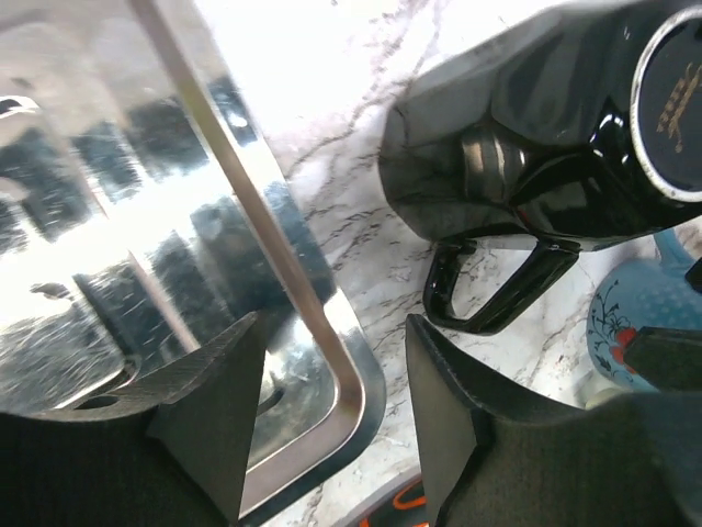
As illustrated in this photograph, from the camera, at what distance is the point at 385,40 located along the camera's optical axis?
192 mm

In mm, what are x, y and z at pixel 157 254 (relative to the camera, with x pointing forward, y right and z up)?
(172, -79, 6)

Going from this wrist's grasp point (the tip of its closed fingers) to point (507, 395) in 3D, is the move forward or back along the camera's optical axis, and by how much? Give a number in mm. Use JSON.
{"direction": "back", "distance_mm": 71}

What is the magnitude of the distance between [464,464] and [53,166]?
170 mm

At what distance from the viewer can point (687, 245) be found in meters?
0.271

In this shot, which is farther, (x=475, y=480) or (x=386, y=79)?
(x=386, y=79)

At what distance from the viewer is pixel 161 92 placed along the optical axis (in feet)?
0.540

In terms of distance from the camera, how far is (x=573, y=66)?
10.5 centimetres

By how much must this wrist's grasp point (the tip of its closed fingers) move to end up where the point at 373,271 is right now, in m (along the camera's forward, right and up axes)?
(0.055, 0.016, 0.017)

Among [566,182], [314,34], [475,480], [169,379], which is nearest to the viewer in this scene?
[475,480]

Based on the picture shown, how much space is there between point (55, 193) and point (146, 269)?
42mm

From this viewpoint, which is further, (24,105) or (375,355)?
(375,355)

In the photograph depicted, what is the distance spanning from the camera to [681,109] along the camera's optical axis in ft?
0.340

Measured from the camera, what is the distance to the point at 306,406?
200 mm

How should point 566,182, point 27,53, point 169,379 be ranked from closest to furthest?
1. point 169,379
2. point 566,182
3. point 27,53

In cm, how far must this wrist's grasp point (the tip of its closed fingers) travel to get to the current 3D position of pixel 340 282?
5.2

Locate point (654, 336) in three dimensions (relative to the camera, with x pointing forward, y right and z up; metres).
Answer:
(0.184, 0.130, -0.029)

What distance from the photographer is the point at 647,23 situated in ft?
0.322

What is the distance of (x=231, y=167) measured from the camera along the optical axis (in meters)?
0.173

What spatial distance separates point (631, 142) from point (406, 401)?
0.519ft

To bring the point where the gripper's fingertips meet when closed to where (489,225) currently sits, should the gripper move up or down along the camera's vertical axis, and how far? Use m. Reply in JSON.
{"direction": "up", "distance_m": 0.033}

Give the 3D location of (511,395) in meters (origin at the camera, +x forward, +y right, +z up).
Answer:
(0.078, 0.029, -0.023)

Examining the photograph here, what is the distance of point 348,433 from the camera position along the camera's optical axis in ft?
0.659

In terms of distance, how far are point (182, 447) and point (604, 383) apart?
10.46 inches

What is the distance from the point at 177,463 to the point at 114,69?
0.489 feet

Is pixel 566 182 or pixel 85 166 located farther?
pixel 85 166

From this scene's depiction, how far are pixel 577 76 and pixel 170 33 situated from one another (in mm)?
139
